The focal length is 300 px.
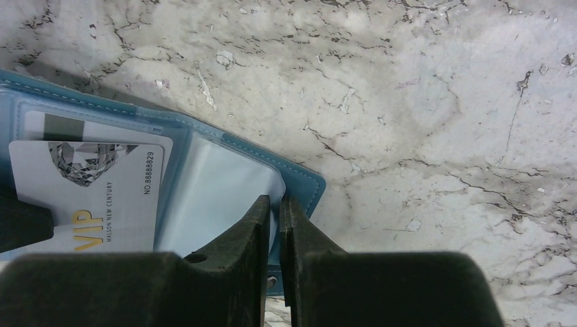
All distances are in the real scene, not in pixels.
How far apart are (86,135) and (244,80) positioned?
0.071 metres

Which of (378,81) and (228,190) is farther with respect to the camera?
(228,190)

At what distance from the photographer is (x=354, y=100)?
13.7 centimetres

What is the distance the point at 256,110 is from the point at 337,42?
0.156ft

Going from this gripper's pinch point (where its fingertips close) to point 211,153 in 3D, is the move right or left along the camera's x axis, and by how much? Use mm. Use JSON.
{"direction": "left", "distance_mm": 33}

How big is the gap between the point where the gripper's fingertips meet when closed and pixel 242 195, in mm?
20

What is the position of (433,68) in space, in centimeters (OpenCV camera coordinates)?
(6.2, -4.2, 12.8)

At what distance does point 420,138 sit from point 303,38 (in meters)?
0.072

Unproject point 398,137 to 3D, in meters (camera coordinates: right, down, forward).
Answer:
(0.052, -0.014, 0.142)

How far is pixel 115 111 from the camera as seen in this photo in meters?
0.128

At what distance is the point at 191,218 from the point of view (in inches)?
6.42

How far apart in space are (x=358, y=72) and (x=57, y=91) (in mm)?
126

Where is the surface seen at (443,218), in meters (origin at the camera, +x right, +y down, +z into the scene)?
(0.083, 0.029, 0.159)

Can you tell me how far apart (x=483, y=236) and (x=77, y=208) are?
207mm

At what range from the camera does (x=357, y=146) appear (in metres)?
0.146

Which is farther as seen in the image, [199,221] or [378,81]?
[199,221]

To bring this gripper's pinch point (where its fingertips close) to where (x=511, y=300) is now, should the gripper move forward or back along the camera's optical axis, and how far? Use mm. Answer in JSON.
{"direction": "forward", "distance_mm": 30}

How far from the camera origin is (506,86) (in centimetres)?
12.9

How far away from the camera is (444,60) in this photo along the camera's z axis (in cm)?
12.7

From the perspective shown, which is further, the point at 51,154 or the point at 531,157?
the point at 531,157

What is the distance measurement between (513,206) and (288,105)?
0.422 feet

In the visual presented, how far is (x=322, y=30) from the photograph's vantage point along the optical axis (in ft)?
0.411

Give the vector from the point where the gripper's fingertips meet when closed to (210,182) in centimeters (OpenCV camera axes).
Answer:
(-3.5, -0.9, 0.5)

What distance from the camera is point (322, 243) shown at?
8.6 centimetres

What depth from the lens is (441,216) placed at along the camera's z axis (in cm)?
15.9
